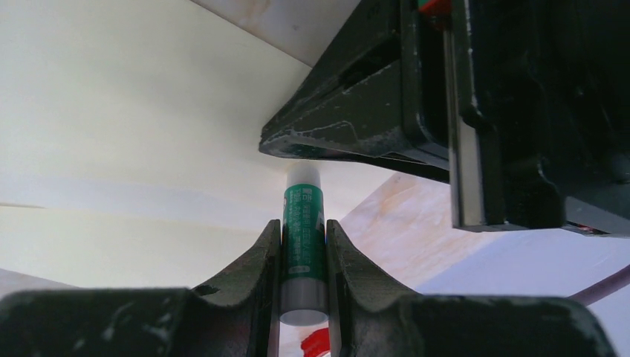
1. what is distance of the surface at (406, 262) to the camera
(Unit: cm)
Close to 36.4 cm.
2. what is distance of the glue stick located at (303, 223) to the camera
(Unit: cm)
Close to 13.6 cm.
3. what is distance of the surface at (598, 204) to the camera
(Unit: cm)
Close to 6.4 cm.
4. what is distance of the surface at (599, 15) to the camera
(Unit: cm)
Close to 6.3 cm.
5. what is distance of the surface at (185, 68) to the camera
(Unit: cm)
Close to 11.0 cm.
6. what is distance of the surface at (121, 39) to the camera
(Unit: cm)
Close to 9.7 cm.
